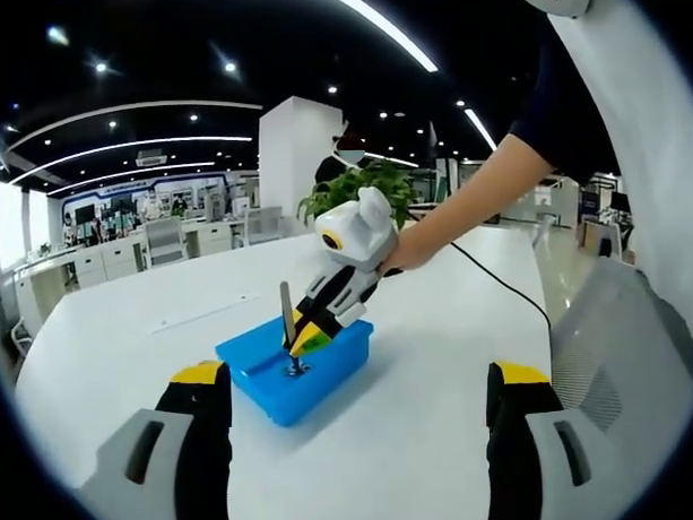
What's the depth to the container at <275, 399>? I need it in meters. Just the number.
0.174
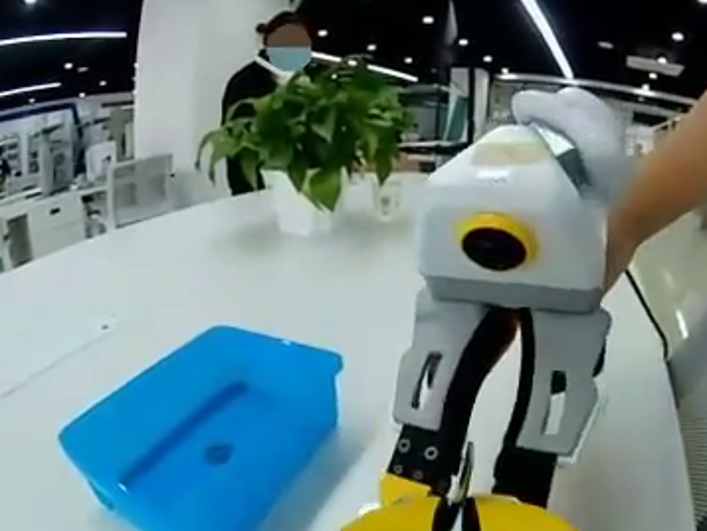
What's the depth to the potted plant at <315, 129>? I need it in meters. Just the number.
0.650
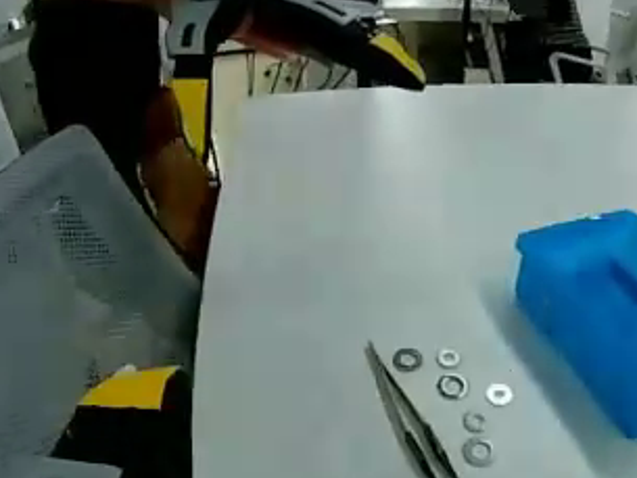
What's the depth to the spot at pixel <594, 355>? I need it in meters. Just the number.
0.221
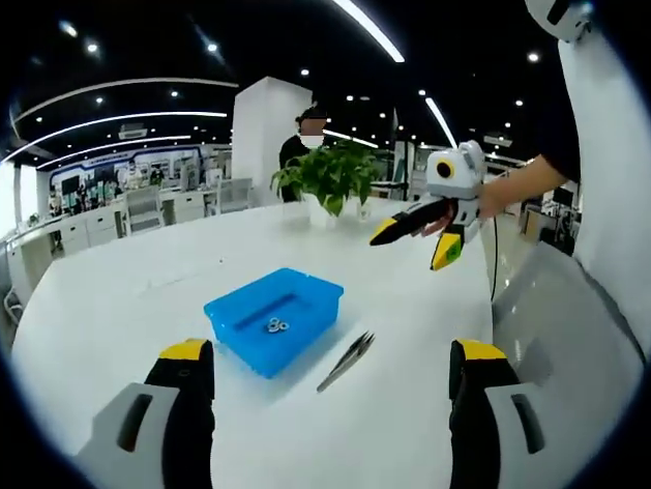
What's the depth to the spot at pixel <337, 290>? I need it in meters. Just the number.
0.313
